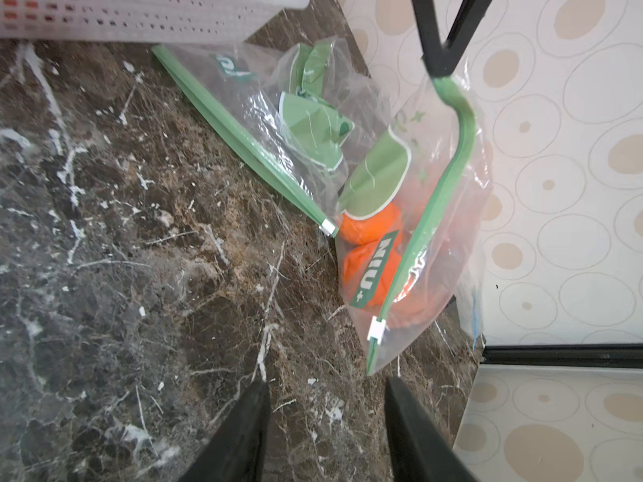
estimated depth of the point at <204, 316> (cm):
24.7
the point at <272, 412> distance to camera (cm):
26.4
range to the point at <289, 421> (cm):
27.2
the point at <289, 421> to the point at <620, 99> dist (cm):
64.2
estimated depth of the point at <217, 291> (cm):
26.0
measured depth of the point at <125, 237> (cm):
22.4
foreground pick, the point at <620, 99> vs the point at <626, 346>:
point at <620, 99>
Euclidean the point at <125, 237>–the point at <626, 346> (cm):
79.0
